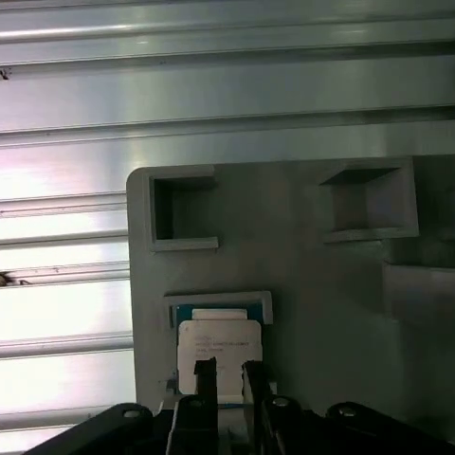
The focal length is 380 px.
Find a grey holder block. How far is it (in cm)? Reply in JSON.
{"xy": [373, 191], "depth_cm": 20.4}
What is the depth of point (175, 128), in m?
0.218
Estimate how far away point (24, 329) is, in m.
0.210
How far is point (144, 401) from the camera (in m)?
0.203
